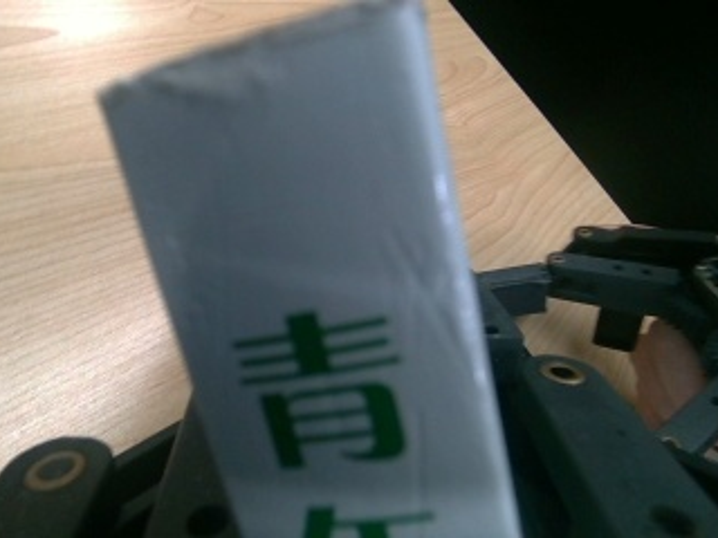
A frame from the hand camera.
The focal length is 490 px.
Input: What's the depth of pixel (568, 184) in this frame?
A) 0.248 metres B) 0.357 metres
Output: B
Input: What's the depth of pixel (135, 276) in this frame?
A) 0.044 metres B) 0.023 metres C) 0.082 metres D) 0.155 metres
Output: D
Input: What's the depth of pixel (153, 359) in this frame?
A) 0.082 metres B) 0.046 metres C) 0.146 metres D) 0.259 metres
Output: C
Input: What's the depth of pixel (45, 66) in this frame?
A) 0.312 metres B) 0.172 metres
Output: B
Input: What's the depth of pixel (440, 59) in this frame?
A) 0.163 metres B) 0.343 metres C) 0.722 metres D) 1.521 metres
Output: B
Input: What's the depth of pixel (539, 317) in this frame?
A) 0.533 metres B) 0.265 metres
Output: B
